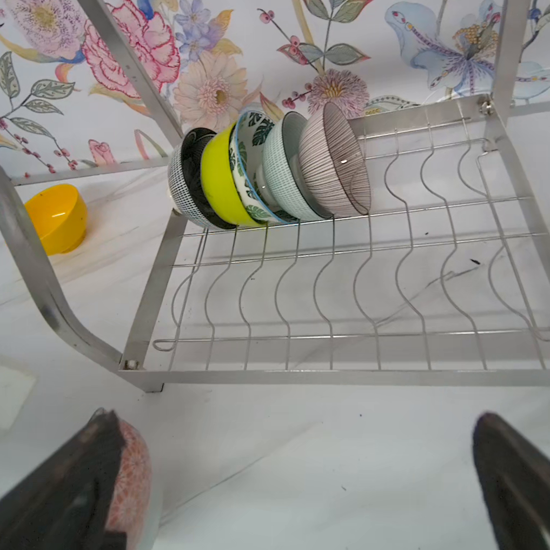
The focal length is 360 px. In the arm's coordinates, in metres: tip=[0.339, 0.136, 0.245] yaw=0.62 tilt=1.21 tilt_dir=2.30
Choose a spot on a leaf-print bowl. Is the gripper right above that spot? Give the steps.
Leaf-print bowl: at (253, 128)
Going straight down, the gripper lands at: (379, 520)
Offset right in the picture ≈ -0.073 m
Offset up in the picture ≈ 0.321 m
Picture right, in the arm's axes = (cos(yaw), sin(yaw)) = (cos(0.62), sin(0.62)) = (0.814, 0.581)
Picture up, in the arm's axes = (-sin(yaw), cos(yaw)) = (-0.581, 0.814)
Move = offset right × picture right + offset up × picture up = -0.073 × (0.814, 0.581) + 0.321 × (-0.581, 0.814) = (-0.246, 0.219) m
Target = tip + move = (0.339, 0.136) + (-0.246, 0.219) = (0.093, 0.355) m
Length of the move = √((-0.246)² + 0.219²) = 0.329 m
Lined up (within 0.02 m)? 0.329 ≥ 0.02, so no
